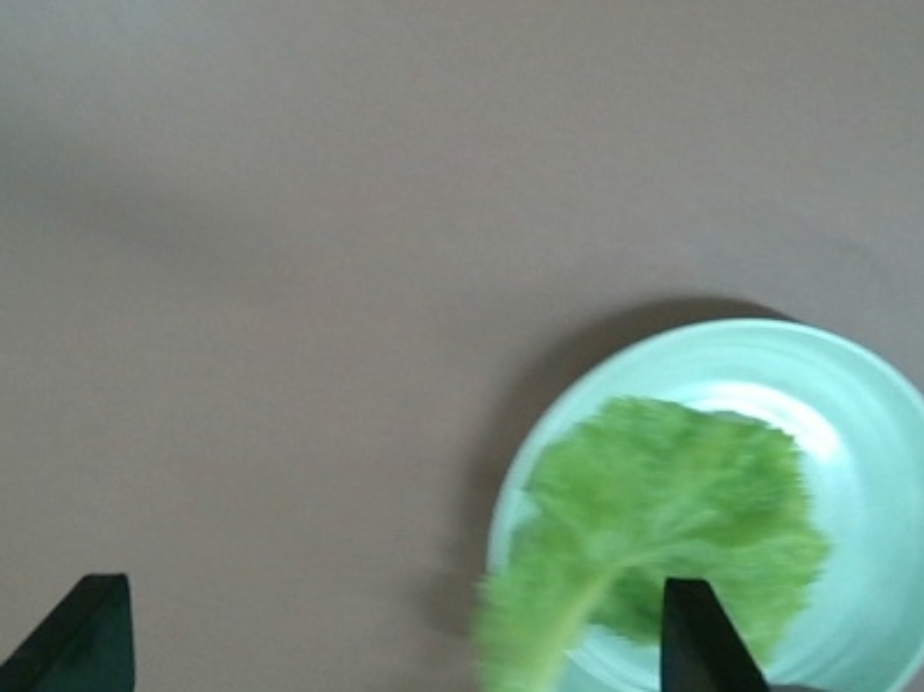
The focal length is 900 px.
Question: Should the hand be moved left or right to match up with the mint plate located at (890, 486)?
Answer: right

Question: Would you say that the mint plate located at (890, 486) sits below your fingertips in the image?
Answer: no

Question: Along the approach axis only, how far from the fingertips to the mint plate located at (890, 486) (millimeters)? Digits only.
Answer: 211

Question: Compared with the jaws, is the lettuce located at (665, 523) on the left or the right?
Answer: right

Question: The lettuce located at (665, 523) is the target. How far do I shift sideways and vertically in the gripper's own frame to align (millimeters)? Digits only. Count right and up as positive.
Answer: 98, -53

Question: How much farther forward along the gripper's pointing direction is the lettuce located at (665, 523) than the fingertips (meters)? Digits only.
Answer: 0.204

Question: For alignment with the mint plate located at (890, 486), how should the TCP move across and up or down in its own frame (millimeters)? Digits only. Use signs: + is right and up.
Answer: 194, -40

